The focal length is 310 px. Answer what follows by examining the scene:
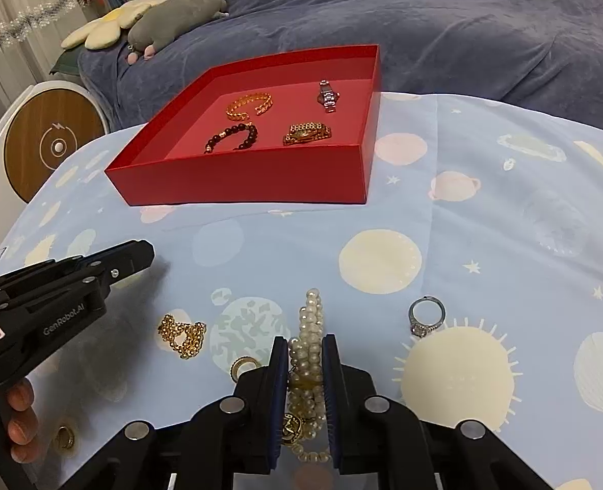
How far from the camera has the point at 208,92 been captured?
0.395 metres

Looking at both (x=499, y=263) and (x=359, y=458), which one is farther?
(x=499, y=263)

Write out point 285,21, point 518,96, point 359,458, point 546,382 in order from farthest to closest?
1. point 285,21
2. point 518,96
3. point 546,382
4. point 359,458

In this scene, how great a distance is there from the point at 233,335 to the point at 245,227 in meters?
0.084

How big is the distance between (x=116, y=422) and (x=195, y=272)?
0.120 meters

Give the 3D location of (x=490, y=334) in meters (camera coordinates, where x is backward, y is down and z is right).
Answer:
(-0.141, 0.046, 0.101)

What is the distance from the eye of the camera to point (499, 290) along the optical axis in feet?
0.505

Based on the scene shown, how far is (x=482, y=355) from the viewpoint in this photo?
0.135m

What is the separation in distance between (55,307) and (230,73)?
1.303ft

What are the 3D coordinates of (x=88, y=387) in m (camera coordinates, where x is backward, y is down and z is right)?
(-0.170, 0.100, -0.154)

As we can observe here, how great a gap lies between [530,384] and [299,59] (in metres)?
0.412

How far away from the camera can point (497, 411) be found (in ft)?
0.377

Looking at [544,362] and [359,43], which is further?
[359,43]

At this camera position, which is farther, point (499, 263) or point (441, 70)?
point (441, 70)

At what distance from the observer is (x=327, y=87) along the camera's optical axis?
0.331 metres

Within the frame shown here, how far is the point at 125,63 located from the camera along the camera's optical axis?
0.928 m

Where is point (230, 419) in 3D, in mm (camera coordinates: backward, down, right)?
(-66, 42, -17)

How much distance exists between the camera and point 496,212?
0.185 meters

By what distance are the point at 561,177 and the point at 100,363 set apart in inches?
15.23

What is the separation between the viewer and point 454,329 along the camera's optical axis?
0.149m

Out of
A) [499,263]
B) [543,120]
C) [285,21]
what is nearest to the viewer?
[499,263]

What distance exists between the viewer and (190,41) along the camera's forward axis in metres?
0.831

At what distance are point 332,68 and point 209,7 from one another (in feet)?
3.335
